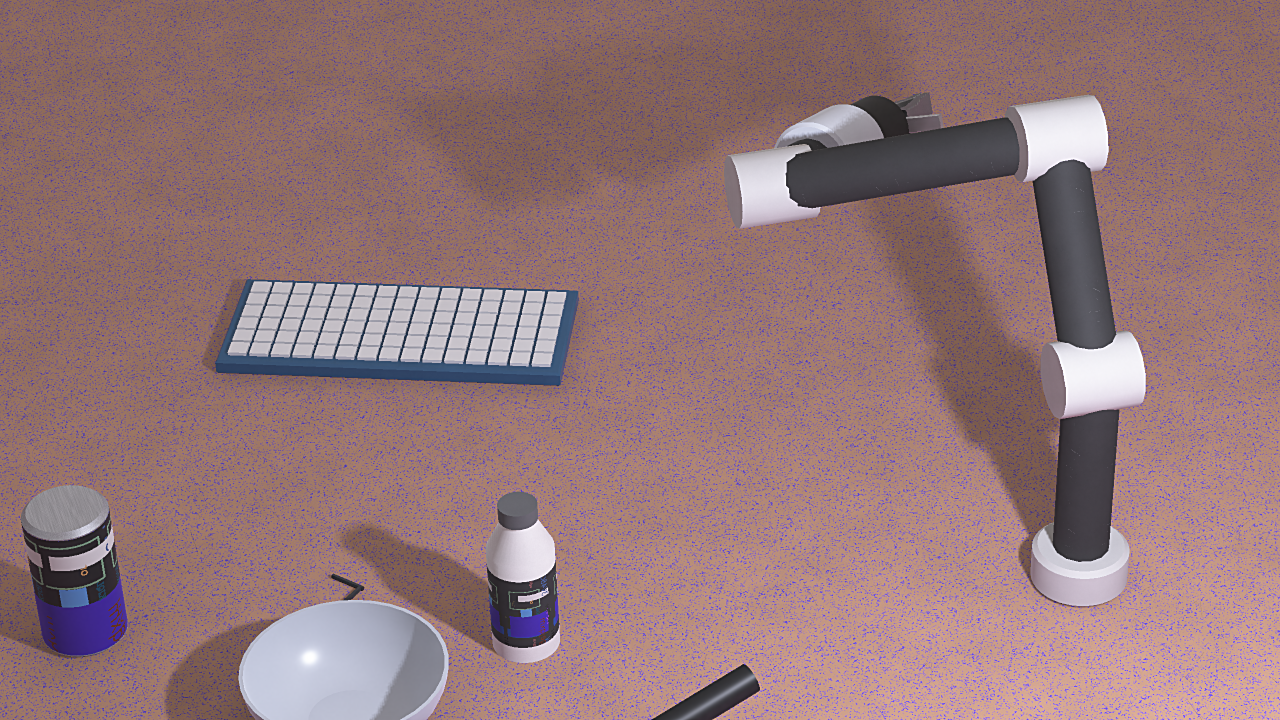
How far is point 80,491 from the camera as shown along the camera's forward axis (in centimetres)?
232.5

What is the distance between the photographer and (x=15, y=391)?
264.6cm

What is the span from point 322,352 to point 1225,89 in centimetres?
95.5

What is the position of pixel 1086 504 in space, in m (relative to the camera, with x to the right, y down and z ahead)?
(0.339, 0.110, 2.326)

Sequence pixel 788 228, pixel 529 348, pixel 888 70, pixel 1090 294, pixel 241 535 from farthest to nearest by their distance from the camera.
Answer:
pixel 888 70, pixel 788 228, pixel 529 348, pixel 241 535, pixel 1090 294

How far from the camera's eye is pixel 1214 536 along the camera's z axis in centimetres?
243.5

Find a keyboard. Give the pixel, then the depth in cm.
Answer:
(400, 332), 267.2 cm

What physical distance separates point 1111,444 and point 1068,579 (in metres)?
0.12

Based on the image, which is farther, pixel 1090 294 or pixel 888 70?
pixel 888 70

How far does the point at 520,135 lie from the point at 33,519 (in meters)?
0.83

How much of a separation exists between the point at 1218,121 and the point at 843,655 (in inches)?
34.31

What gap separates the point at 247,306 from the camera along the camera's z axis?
2.71 m

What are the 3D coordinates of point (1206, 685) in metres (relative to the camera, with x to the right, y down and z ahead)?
(0.423, 0.243, 2.290)

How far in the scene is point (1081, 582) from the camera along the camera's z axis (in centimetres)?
235.0

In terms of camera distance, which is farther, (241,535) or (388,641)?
(241,535)

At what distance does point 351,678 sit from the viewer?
2.32 metres

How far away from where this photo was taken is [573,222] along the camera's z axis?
284.1 cm

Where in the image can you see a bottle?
(522, 582)

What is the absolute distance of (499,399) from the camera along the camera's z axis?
2615 millimetres
